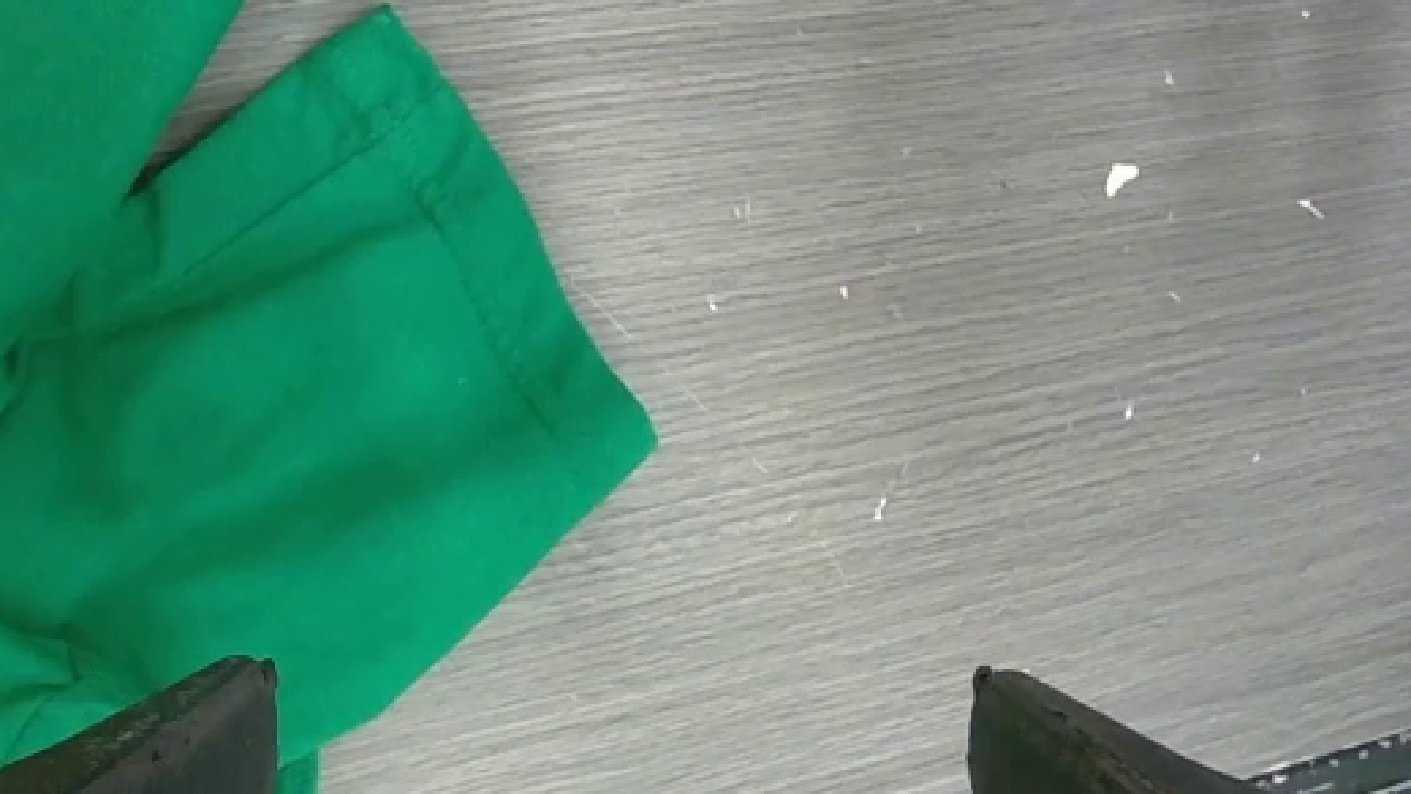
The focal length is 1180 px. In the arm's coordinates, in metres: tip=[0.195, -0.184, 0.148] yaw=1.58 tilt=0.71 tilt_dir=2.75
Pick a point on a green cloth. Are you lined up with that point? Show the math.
Green cloth: at (99, 428)
Spot straight below the gripper: (458, 515)
Error right in the picture ≈ -0.070 m
Error up in the picture ≈ 0.023 m
Picture right, in the arm's axes = (cos(yaw), sin(yaw)) = (cos(1.58), sin(1.58)) = (-0.009, 1.000)
Picture up, in the arm's axes = (-sin(yaw), cos(yaw)) = (-1.000, -0.009)
Move = error right · picture right + error up · picture up = -0.070 · (-0.009, 1.000) + 0.023 · (-1.000, -0.009) = (-0.022, -0.070) m
Goal = tip + move = (0.195, -0.184) + (-0.022, -0.070) = (0.173, -0.254) m
Length of the move = √((-0.022)² + (-0.070)²) = 0.073 m
Lined up (within 0.02 m)? 0.073 ≥ 0.02, so no
